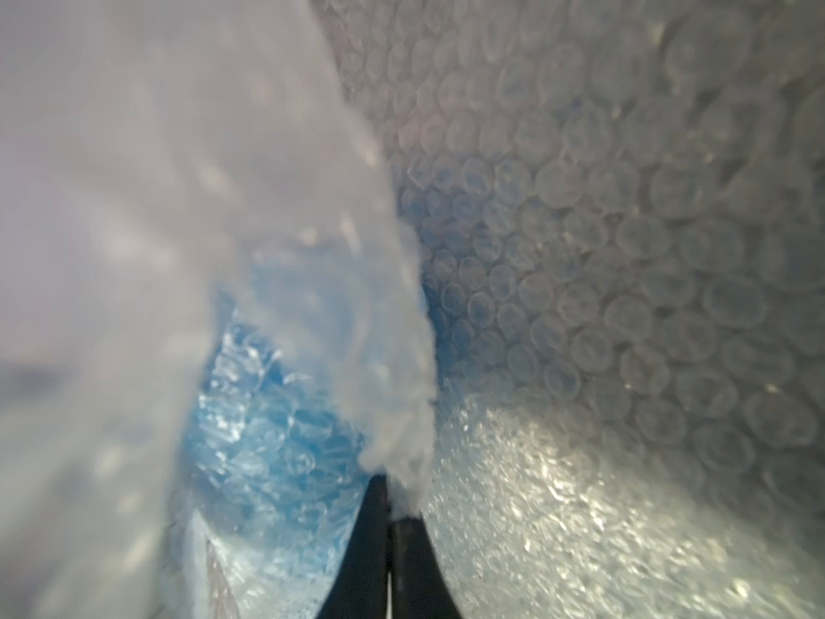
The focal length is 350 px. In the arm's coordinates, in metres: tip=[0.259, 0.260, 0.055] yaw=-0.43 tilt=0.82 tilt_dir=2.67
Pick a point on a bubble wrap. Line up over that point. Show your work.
Bubble wrap: pixel (631, 153)
Where the gripper would land: (481, 415)
Error right in the picture ≈ 0.026 m
Error up in the picture ≈ 0.082 m
Picture right, in the arm's axes = (cos(yaw), sin(yaw)) = (cos(-0.43), sin(-0.43)) = (0.909, -0.417)
Picture up, in the arm's axes = (-sin(yaw), cos(yaw)) = (0.417, 0.909)
Move = error right * picture right + error up * picture up = 0.026 * (0.909, -0.417) + 0.082 * (0.417, 0.909) = (0.058, 0.064) m
Target = tip + move = (0.259, 0.260) + (0.058, 0.064) = (0.317, 0.324) m
Length of the move = sqrt(0.058^2 + 0.064^2) = 0.086 m
Lined up before moving (within 0.02 m)? 0.086 >= 0.02, so no
